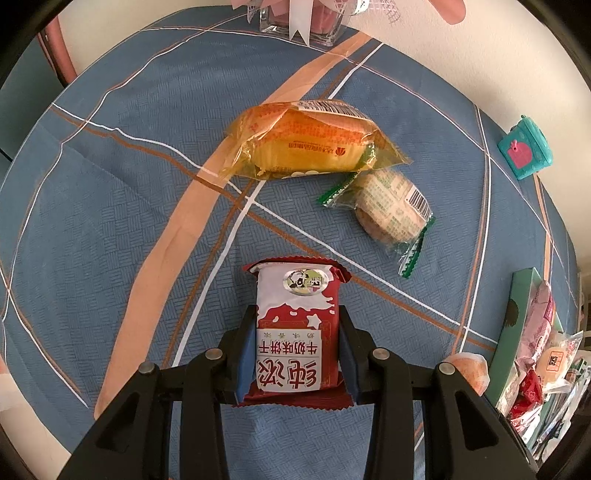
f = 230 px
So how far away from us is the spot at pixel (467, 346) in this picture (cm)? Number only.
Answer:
14.1
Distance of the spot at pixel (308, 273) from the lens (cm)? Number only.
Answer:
10.9
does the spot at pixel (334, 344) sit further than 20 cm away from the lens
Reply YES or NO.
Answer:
NO
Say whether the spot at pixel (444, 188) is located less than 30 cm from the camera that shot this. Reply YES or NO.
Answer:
YES
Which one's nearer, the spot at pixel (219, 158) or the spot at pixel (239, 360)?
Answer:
spot at pixel (239, 360)
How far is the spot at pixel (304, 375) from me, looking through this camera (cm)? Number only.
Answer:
9.3
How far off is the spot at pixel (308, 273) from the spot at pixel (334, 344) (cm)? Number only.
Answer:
3.6
